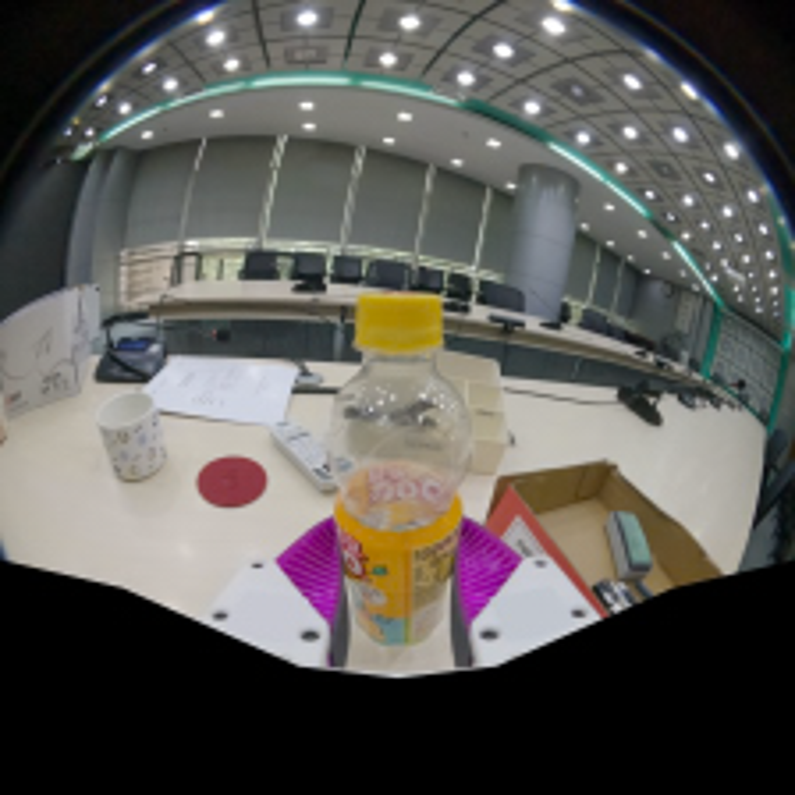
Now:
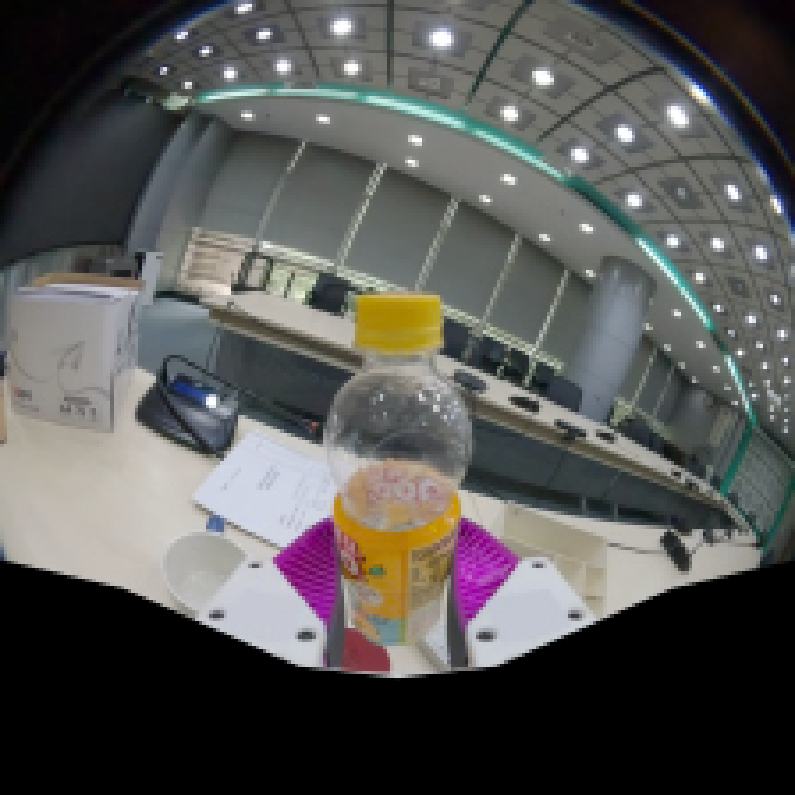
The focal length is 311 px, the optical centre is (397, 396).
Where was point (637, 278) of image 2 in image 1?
[557, 180]
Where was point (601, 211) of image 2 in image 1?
[504, 124]
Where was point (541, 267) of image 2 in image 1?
[459, 190]
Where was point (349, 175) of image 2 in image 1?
[253, 155]
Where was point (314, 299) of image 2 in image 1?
[246, 275]
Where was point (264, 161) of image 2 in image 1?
[171, 169]
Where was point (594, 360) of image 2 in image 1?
[530, 263]
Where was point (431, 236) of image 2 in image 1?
[344, 188]
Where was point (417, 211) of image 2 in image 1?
[325, 168]
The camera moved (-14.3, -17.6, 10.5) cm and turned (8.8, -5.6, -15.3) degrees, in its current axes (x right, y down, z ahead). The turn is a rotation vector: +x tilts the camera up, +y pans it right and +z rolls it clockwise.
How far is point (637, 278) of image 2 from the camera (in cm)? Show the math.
In image 1: (557, 180)
Lens distortion: too large to triangulate
Estimated depth ≈ 317.5 cm
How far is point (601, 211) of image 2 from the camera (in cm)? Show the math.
In image 1: (504, 124)
Lens distortion: too large to triangulate
Estimated depth ≈ 250.6 cm
